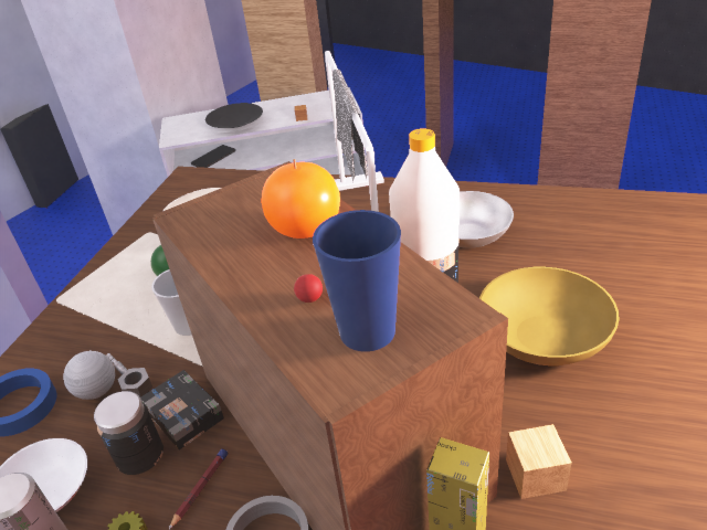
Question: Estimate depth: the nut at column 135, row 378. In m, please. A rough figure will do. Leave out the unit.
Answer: 0.93

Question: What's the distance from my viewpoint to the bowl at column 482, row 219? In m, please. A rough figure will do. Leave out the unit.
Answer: 1.16

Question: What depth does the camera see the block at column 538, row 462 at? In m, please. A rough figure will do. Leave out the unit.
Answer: 0.71

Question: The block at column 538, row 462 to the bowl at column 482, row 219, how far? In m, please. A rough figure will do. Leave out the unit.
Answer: 0.54

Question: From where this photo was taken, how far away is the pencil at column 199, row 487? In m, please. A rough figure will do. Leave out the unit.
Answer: 0.77

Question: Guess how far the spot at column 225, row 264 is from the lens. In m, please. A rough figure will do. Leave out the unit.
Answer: 0.67

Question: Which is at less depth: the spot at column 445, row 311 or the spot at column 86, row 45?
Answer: spot at column 445, row 311

